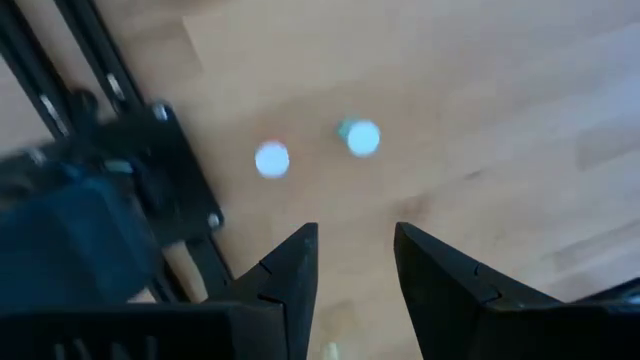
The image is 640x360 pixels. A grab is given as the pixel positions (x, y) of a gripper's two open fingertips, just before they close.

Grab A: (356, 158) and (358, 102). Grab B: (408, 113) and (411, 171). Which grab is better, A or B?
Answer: A

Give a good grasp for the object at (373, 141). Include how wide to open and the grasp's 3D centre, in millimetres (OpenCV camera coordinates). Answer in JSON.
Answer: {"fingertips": [[339, 152], [371, 109]], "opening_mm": 47, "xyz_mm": [29, -46, 289]}

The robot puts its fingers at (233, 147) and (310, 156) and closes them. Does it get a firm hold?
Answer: Yes

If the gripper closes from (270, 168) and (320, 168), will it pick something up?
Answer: No

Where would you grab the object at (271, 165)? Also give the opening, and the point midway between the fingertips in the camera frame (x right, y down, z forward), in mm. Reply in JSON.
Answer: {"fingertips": [[246, 150], [298, 153]], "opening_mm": 46, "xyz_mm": [-44, -27, 285]}

